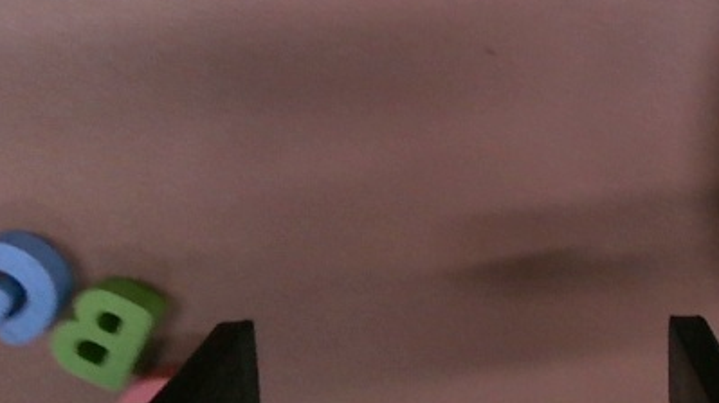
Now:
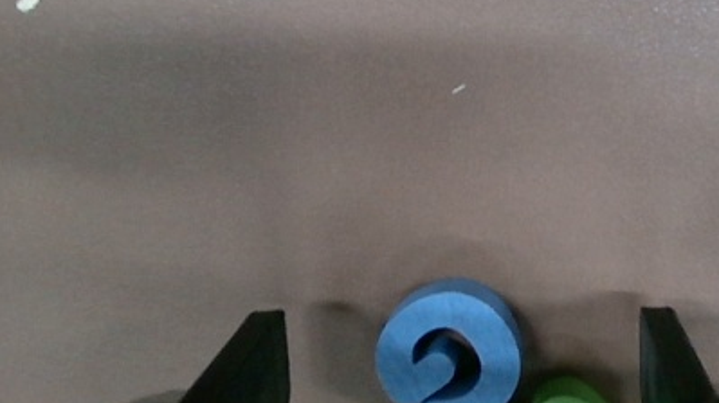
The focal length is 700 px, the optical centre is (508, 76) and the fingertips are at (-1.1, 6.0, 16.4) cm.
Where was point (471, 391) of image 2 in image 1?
[28, 309]
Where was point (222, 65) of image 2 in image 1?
out of view
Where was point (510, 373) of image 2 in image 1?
[47, 289]
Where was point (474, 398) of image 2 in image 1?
[32, 313]
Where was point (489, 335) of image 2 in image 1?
[23, 267]
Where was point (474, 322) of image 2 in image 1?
[9, 261]
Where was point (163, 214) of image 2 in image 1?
out of view
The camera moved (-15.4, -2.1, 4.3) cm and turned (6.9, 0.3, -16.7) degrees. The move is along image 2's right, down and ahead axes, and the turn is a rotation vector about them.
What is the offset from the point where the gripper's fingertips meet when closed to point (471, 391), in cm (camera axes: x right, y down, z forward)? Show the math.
Same point in image 1: (28, 309)
Lens distortion: small
Without the rotation = (28, 309) rotated by (-6.9, -0.3, 16.7) degrees = (-56, 249)
Disparity in x = -56 - 471 = -527 px
Pixels from centre = -56 - 508 = -564 px
Depth = (focal length · move right - pixels from centre · move ahead) / disparity = (700 · (-15.4) - (-564) · 4.3) / (-527) = (-10780 - (-2425.2)) / (-527) = -8354.8 / (-527) = 15.9 cm
Right of the camera = (x - centre x) · depth / focal length = (471 - 508) · 15.9 / 700 = -0.8 cm
Down from the camera = (y - centre y) · depth / focal length = (391 - 76) · 15.9 / 700 = 7.2 cm
From the fingertips = (right, down, depth) - fingertips = (-0.8, 7.2, 15.9) - (-1.1, 6.0, 16.4) = (0.3, 1.2, -0.5) cm
If I closed now, would that point be between the fingertips? maybe
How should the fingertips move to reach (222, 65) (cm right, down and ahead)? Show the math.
Same point in image 1: out of view, so can't triangulate
Depth ≈ 16.1 cm
Right of the camera = (x - centre x) · depth / focal length = (222 - 508) · 16.1 / 700 = -6.6 cm
Down from the camera = (y - centre y) · depth / focal length = (65 - 76) · 16.1 / 700 = -0.3 cm
From the fingertips = (right, down, depth) - fingertips = (-6.6, -0.3, 16.1) - (-1.1, 6.0, 16.4) = (-5.5, -6.3, -0.3) cm
If I closed now, would that point be between the fingertips? no
